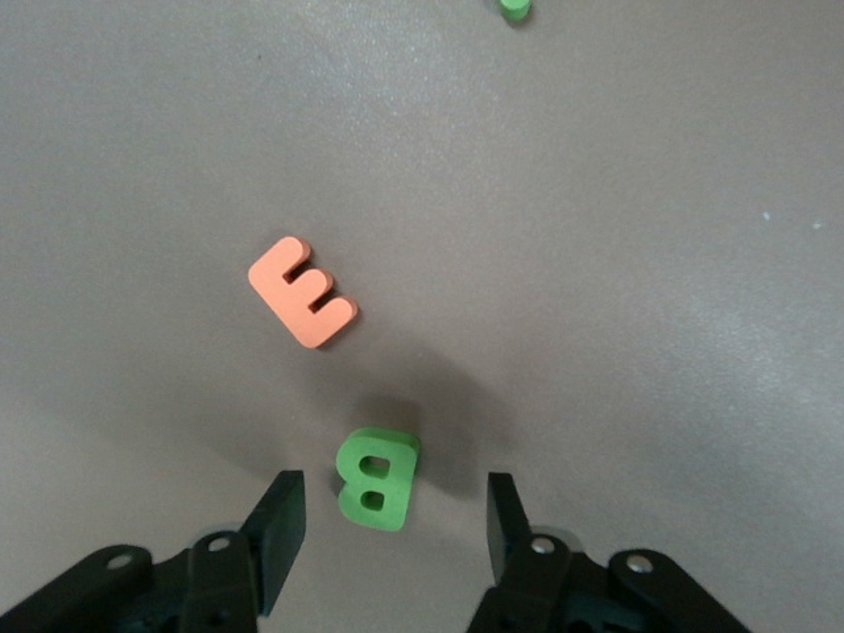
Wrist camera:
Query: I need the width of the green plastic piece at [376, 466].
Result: Roughly 24 millimetres.
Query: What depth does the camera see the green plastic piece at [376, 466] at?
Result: Roughly 167 millimetres.
